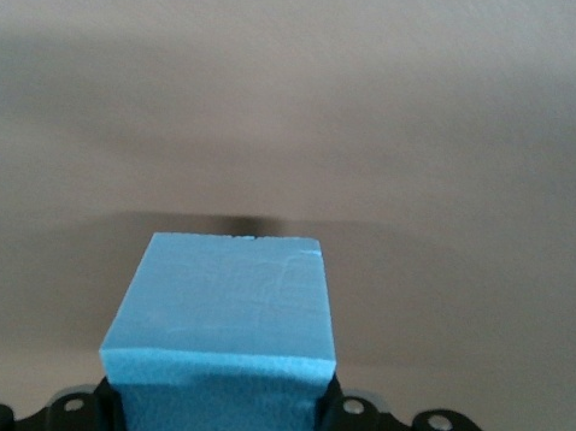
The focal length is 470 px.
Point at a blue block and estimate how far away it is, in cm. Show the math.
Position in the image: (219, 358)
Edge pixels: (103, 361), (334, 361)
Apparent size = 334 - 103 = 231 px
True size: about 5.7 cm
Distance from the camera = focal length * true size / apparent size = 470 * 5.7 / 231 = 11.6 cm
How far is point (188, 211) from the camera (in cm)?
19.3
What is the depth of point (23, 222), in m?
0.197
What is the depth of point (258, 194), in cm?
19.0
